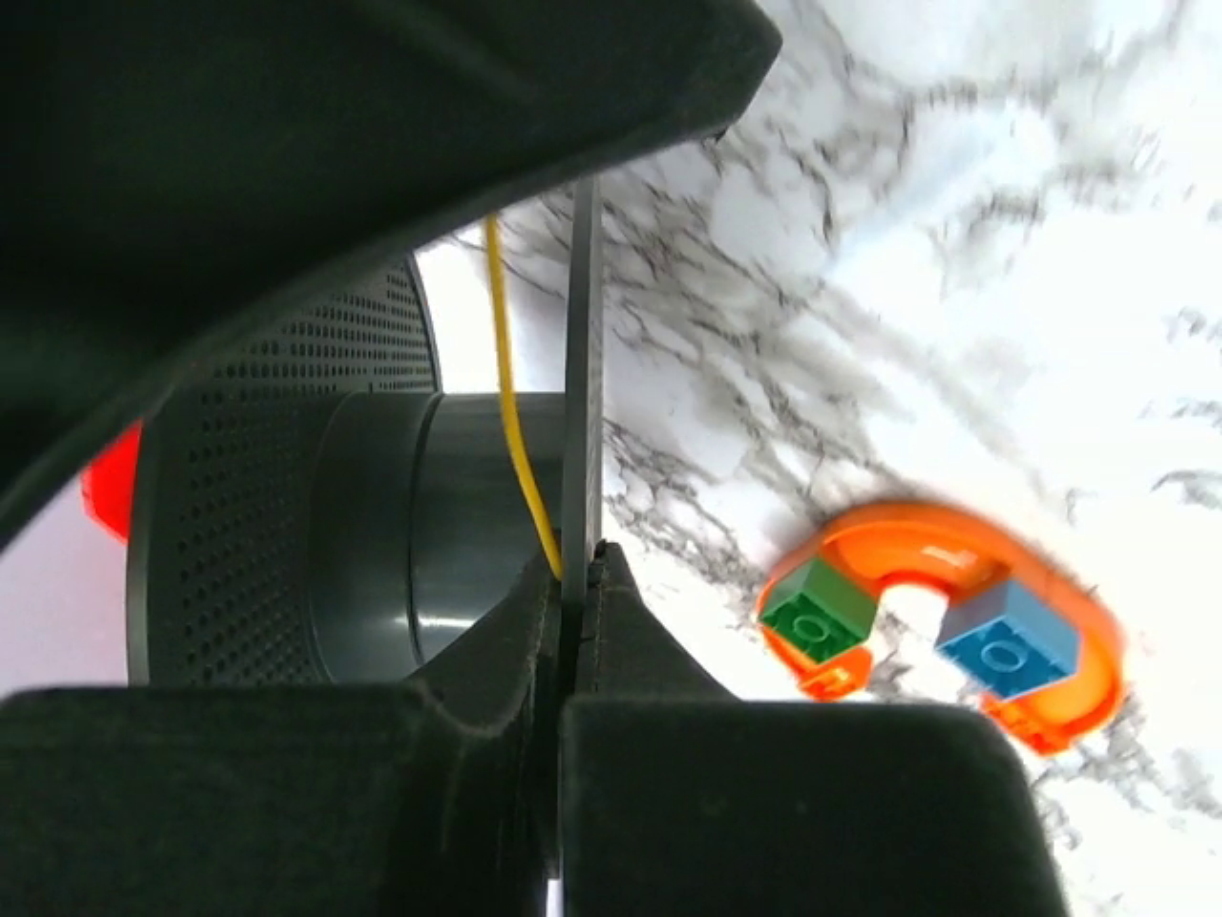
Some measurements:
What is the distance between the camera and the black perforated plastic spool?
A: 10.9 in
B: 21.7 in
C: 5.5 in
C
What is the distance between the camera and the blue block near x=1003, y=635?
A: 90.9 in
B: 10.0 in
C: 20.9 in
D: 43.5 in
B
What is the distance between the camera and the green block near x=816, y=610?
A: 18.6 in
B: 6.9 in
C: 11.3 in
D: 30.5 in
C
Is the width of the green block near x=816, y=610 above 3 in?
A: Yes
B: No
B
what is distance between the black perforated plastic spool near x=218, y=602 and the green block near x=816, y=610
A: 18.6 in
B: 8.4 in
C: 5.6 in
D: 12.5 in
B
